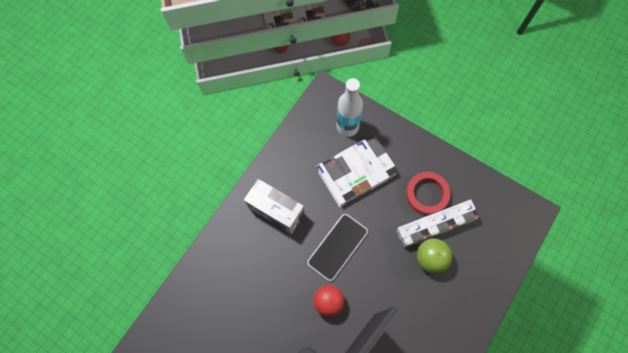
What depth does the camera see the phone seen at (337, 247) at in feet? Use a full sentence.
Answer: The phone seen at (337, 247) sits 4.0 feet from the camera.
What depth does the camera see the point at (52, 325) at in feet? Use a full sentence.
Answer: The point at (52, 325) sits 5.9 feet from the camera.
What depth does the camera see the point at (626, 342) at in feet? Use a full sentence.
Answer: The point at (626, 342) sits 5.8 feet from the camera.
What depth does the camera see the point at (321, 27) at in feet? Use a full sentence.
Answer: The point at (321, 27) sits 6.0 feet from the camera.
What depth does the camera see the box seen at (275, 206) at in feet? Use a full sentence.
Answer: The box seen at (275, 206) sits 3.9 feet from the camera.
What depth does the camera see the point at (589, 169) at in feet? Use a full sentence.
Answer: The point at (589, 169) sits 6.4 feet from the camera.
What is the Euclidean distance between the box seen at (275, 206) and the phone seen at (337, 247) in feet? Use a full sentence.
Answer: Taking depth into account, the box seen at (275, 206) and the phone seen at (337, 247) are 0.6 feet apart.
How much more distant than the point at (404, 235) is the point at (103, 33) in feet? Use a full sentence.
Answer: Along the optical axis, the point at (103, 33) is offset behind the point at (404, 235) by 3.3 feet.
